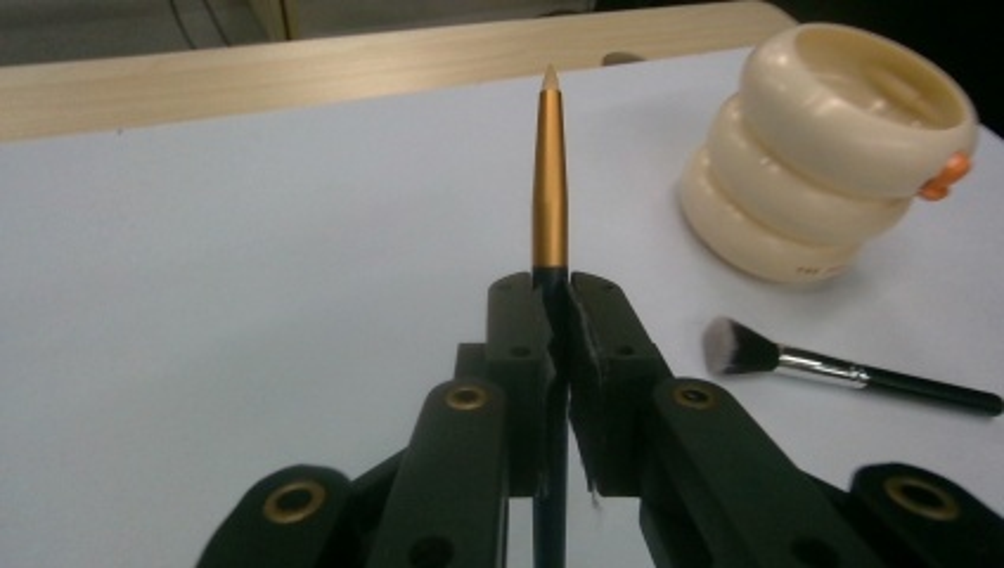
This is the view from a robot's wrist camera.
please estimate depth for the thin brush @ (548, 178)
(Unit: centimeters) 8.9 centimeters.
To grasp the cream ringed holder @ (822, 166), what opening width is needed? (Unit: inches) 3.7 inches.
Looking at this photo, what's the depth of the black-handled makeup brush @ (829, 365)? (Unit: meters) 0.238 meters.
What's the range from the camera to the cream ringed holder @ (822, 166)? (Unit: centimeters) 21.6 centimeters.
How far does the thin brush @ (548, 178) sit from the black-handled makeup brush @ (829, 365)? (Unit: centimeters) 21.6 centimeters.
